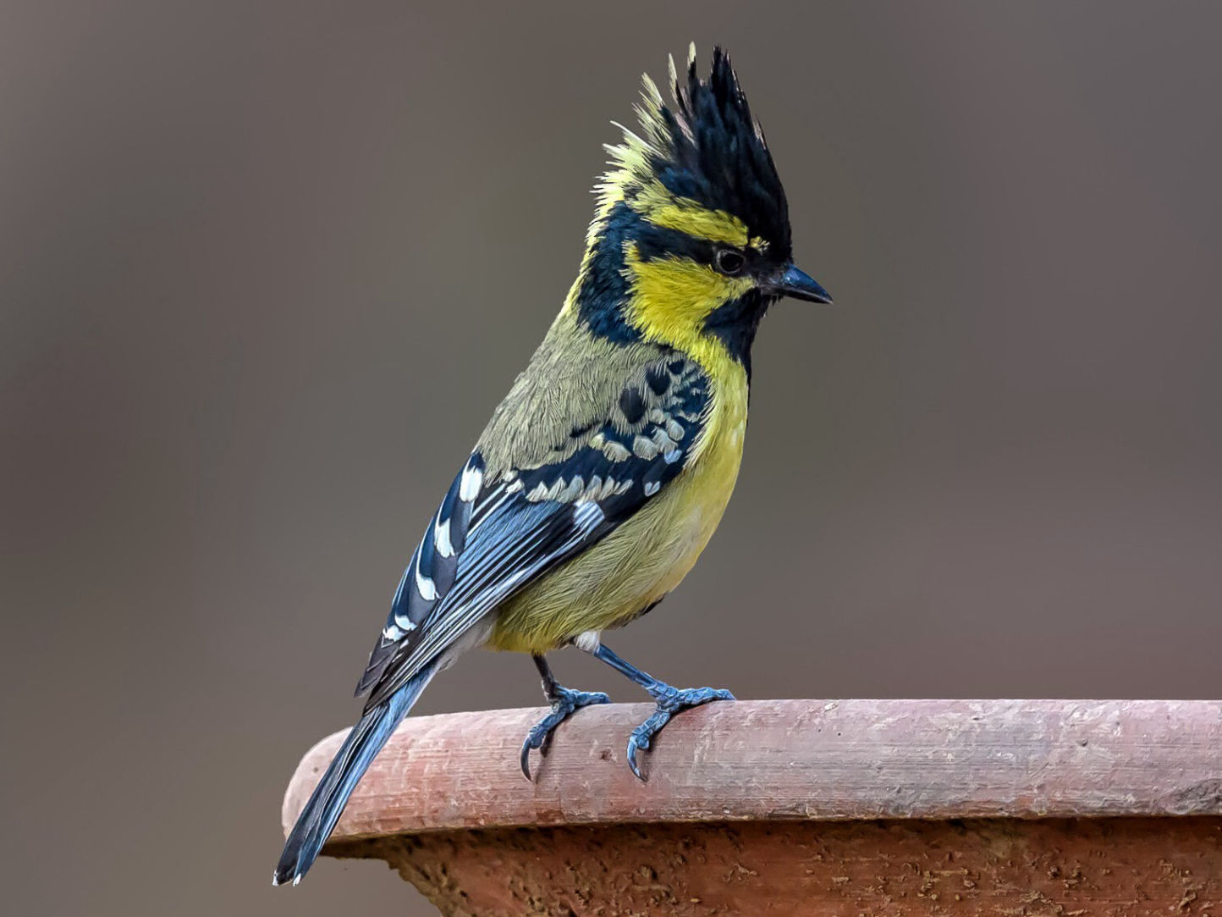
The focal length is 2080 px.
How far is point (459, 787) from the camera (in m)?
0.253
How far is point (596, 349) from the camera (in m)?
0.316
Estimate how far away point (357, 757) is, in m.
0.263
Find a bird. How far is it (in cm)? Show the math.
Position in the image: (597, 435)
Endpoints: (297, 881), (756, 124)
Size in the image = sqrt((756 - 297)**2 + (881 - 124)**2) = 885 px
True size ~ 12.9 cm
Distance from the camera = focal length * true size / size in the image = 2080 * 12.9 / 885 = 30.3 cm
